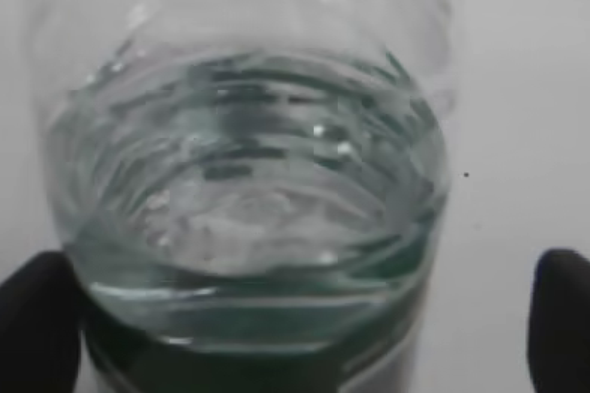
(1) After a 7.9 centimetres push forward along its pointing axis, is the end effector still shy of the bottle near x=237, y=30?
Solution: yes
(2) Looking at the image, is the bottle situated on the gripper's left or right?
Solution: Pretty sure it's left.
